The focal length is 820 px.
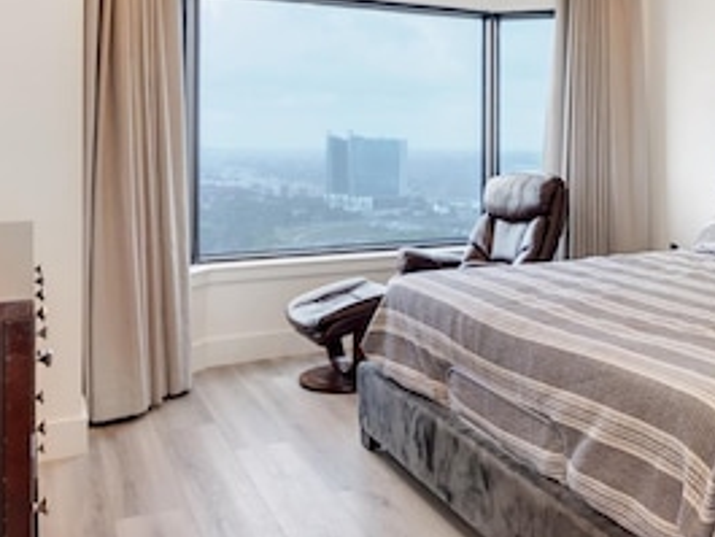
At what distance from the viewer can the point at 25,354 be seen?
125 cm

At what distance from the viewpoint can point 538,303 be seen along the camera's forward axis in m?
2.62

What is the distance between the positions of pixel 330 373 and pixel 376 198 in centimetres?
137

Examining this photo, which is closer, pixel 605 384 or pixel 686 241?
pixel 605 384

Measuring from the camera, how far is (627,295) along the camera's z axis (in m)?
2.71

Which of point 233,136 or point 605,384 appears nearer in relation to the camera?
point 605,384

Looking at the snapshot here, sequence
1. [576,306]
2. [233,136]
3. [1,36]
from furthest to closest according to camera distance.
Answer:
[233,136] → [1,36] → [576,306]

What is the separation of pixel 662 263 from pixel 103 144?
245 centimetres

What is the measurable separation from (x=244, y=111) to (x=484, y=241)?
1555 mm

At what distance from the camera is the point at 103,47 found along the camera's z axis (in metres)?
3.78

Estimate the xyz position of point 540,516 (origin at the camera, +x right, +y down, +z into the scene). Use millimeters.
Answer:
(471, 622, 2119)

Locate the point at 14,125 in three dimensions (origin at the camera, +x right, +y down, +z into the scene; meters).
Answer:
(-1.25, -0.56, 3.41)

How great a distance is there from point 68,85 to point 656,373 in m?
2.59

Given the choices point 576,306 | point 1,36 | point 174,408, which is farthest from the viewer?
point 174,408

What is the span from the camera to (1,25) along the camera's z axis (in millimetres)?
3343

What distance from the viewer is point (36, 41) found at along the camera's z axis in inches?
134

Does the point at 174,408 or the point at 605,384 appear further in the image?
the point at 174,408

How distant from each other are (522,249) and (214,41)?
2061 mm

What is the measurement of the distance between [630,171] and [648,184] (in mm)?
172

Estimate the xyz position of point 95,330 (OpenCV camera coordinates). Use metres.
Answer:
(-1.06, 0.24, 3.88)

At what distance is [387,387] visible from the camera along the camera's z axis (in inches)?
123

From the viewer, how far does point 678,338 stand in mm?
2124

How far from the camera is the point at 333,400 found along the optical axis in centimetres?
409
